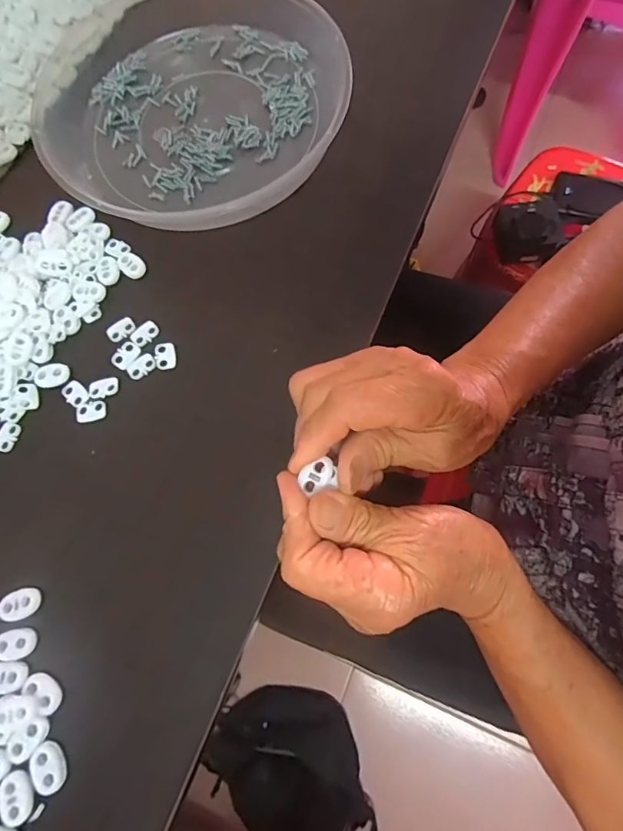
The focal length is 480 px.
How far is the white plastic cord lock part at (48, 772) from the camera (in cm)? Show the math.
Edges: (47, 740), (47, 796)
Physical size ≈ 2.9 cm
Size in pixels = 796 − 740 = 56 px
Depth = focal length × physical size / size in pixels = 480 × 2.9 / 56 = 24.9 cm
